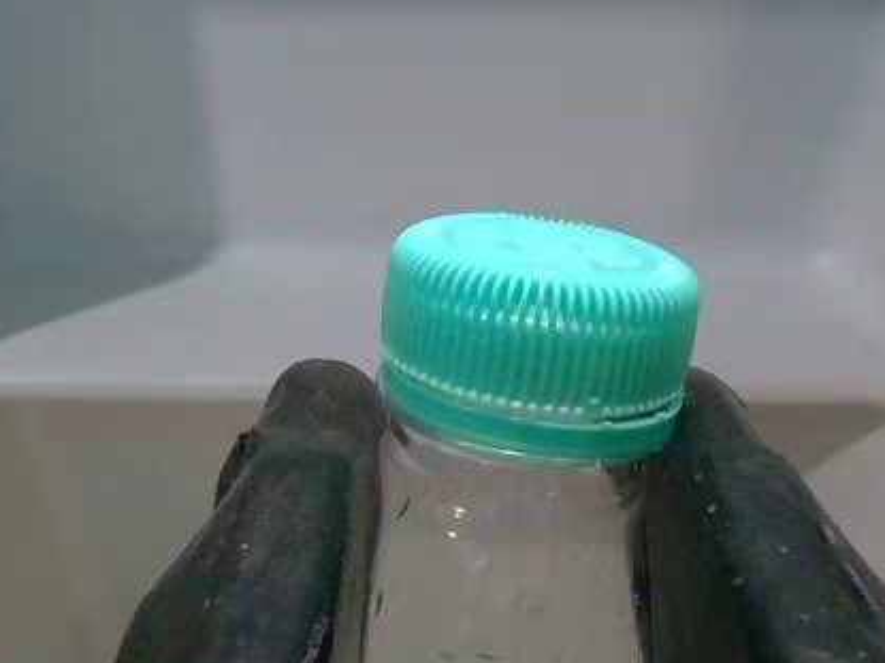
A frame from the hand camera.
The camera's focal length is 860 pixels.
I need the width of the teal cap at 540,331. A rough figure will do.

About 3 centimetres.

Depth comparison between the teal cap at 540,331 and the lowest door shelf at 256,340: which is farther?

That would be the lowest door shelf.

